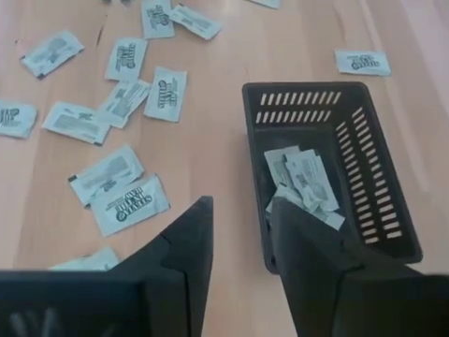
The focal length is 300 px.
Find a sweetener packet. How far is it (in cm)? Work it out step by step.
Pixel: (132, 202)
Edges: (96, 218), (163, 189)
Size in the image = sqrt((163 - 96)^2 + (218 - 189)^2) = 73 px
Real size: about 6.2 cm
Depth = focal length * real size / size in the image = 300 * 6.2 / 73 = 25.5 cm
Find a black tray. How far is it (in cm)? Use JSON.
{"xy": [317, 116], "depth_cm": 29.8}
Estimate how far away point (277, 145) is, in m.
0.298
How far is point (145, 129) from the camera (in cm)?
29.7
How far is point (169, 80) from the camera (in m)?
0.323
